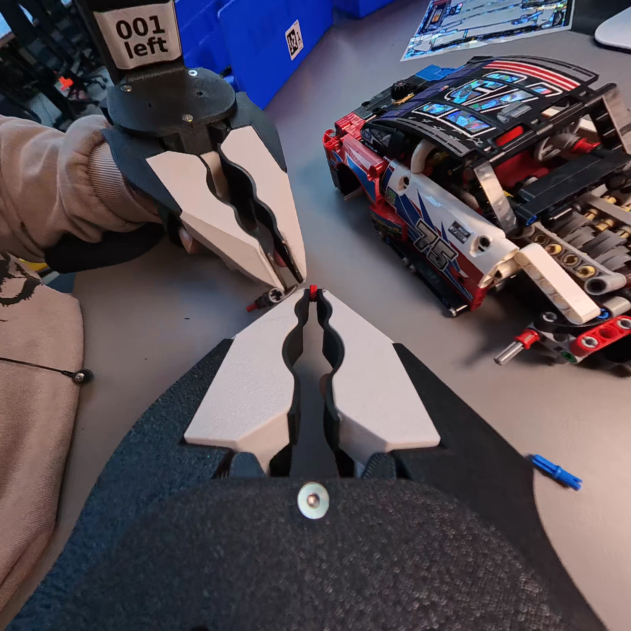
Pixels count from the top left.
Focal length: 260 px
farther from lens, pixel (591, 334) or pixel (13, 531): pixel (13, 531)
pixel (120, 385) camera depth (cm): 21.5
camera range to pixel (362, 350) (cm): 9.1
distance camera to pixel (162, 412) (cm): 7.0
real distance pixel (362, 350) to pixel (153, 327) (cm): 21.6
